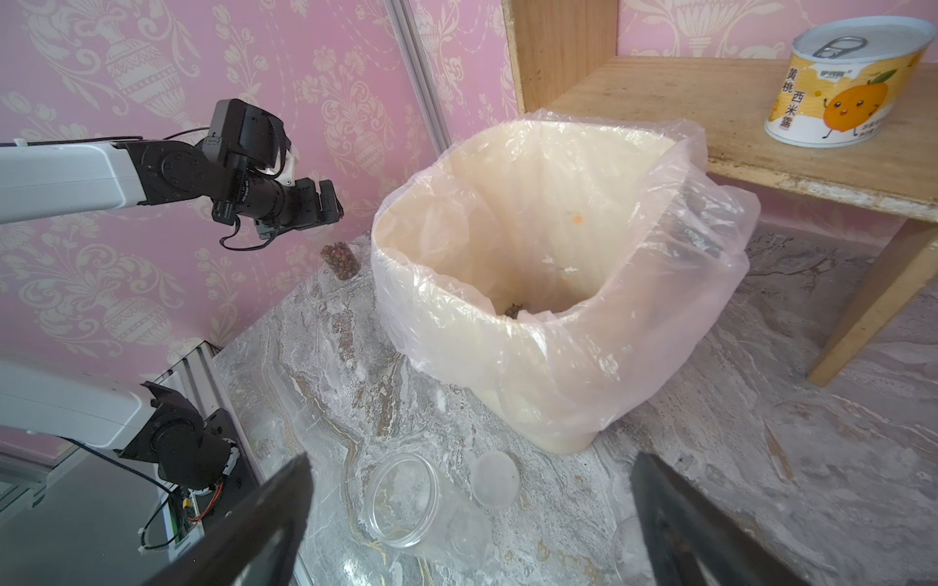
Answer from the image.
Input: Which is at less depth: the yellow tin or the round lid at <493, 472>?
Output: yellow tin
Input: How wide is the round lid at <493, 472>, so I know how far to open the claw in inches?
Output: 2.3
